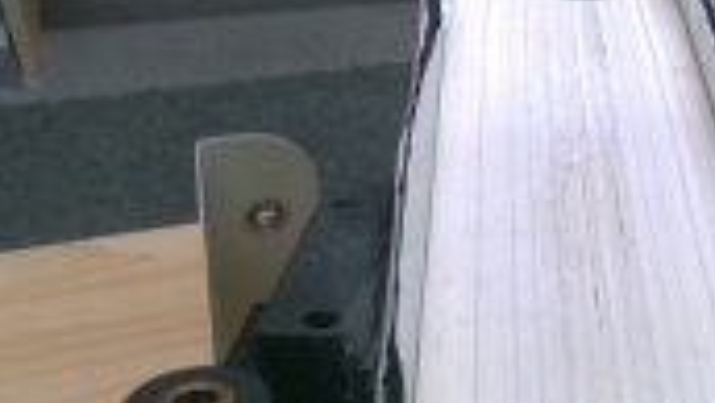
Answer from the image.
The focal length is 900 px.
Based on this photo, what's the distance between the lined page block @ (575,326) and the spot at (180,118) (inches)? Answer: 51.0 inches
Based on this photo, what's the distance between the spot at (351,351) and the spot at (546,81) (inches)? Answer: 2.7 inches
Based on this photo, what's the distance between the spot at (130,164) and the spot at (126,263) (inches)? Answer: 35.7 inches
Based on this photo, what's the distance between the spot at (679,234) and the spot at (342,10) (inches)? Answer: 59.8 inches
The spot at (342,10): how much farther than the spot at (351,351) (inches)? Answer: 59.0 inches
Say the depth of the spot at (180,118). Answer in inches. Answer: 53.0 inches
